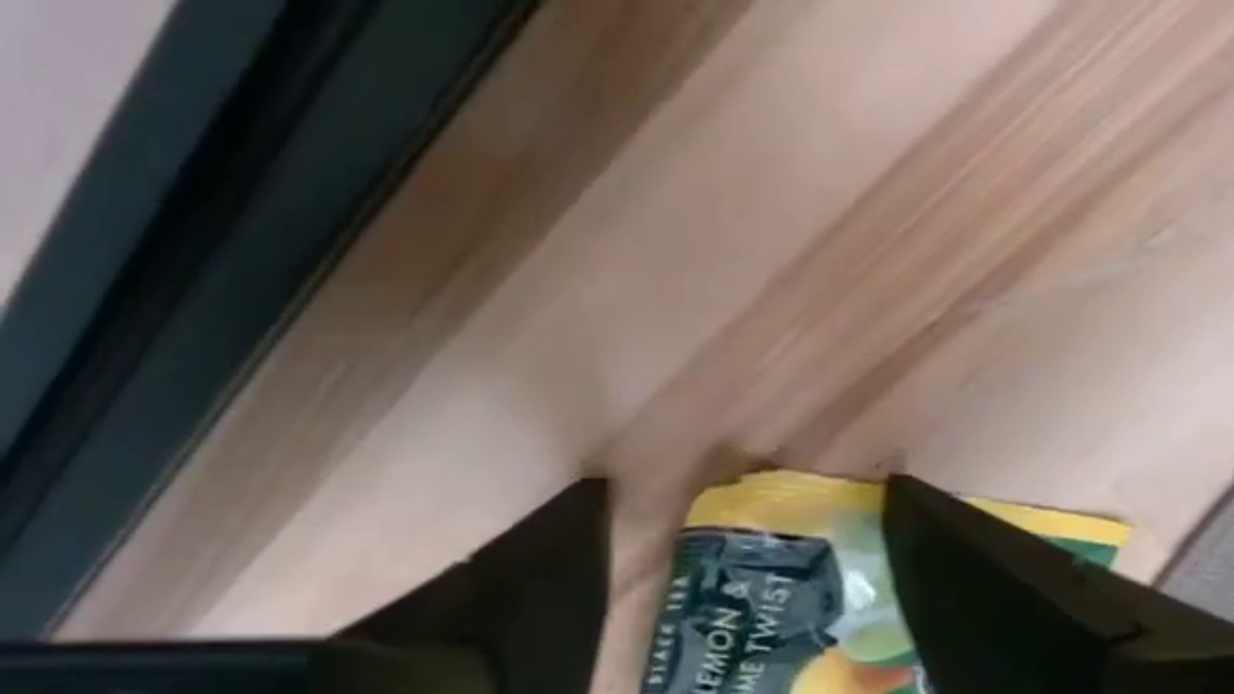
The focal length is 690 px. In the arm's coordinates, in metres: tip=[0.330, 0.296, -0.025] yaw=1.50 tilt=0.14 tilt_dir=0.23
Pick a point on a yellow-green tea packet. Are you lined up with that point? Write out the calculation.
Yellow-green tea packet: pixel (795, 639)
Where the gripper would land: (752, 511)
Error right in the image ≈ 0.004 m
Error up in the image ≈ -0.009 m
Image right, in the arm's axes = (cos(yaw), sin(yaw)) = (cos(1.50), sin(1.50)) = (0.071, 0.997)
Image up, in the arm's axes = (-sin(yaw), cos(yaw)) = (-0.997, 0.071)
Move = error right · image right + error up · image up = 0.004 · (0.071, 0.997) + (-0.009) · (-0.997, 0.071) = (0.009, 0.003) m
Goal = tip + move = (0.330, 0.296) + (0.009, 0.003) = (0.339, 0.299) m
Length of the move = √(0.009² + 0.003²) = 0.009 m
Lined up (within 0.02 m)? 0.009 < 0.02, so yes
